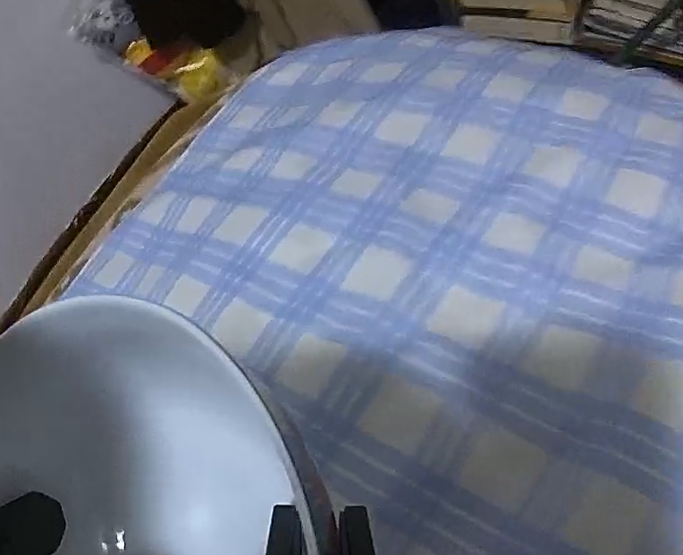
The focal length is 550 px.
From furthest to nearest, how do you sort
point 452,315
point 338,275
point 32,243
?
point 32,243 > point 338,275 > point 452,315

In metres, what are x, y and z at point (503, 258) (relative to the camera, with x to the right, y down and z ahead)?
(0.080, -0.011, 0.265)

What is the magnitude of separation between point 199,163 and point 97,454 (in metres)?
0.310

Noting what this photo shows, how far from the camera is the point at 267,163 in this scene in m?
0.365

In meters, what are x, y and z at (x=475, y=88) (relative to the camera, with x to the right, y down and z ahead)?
(0.088, -0.129, 0.347)

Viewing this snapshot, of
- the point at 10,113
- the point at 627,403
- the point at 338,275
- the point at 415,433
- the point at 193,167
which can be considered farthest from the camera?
the point at 10,113

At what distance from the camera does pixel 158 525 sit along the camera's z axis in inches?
5.45

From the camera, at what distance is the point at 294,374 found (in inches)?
10.12

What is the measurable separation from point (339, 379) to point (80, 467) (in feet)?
0.438

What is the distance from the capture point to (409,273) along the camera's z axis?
275mm

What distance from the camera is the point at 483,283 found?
26.0cm

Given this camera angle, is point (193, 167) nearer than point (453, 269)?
No

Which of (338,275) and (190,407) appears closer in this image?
(190,407)

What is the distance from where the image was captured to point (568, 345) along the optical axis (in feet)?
0.743

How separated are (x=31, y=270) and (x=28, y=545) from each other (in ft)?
3.659

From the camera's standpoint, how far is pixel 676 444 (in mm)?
179

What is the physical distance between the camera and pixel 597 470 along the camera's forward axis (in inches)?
7.34

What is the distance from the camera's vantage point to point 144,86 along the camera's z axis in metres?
1.117

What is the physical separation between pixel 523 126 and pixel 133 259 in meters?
0.272

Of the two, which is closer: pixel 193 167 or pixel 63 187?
pixel 193 167

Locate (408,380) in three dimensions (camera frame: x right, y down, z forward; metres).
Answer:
(0.030, 0.045, 0.239)

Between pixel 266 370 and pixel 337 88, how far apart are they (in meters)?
0.232

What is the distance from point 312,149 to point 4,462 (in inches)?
10.93
